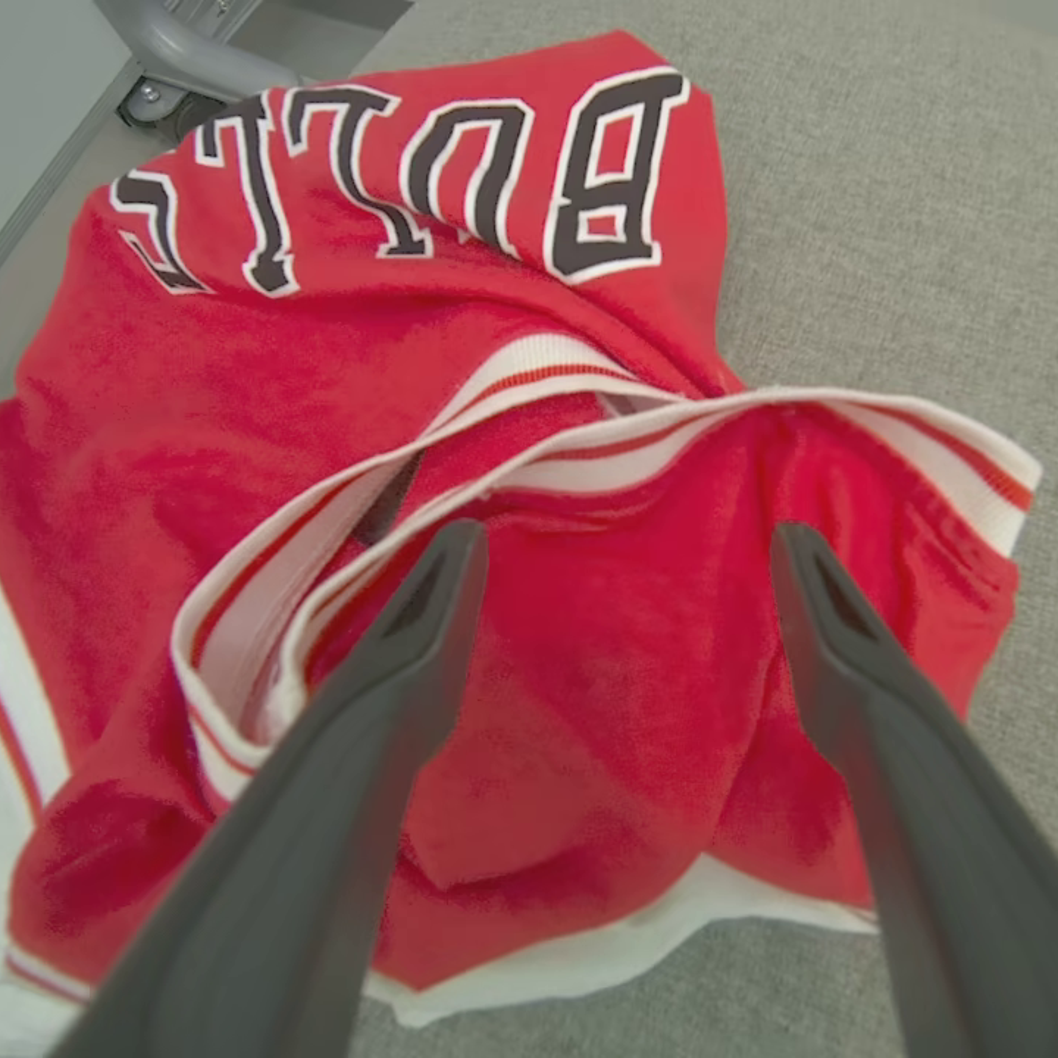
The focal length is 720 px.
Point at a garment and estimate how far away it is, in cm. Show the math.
Pixel: (328, 366)
Edge pixels: (356, 77), (510, 1002)
Size in the image = √((510 − 356)² + (1002 − 77)²) = 938 px
Real size ≈ 20.3 cm
Depth = focal length × real size ÷ size in the image = 720 × 20.3 ÷ 938 = 15.6 cm
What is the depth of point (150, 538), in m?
0.141
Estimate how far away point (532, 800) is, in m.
0.110
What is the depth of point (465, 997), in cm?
12.8
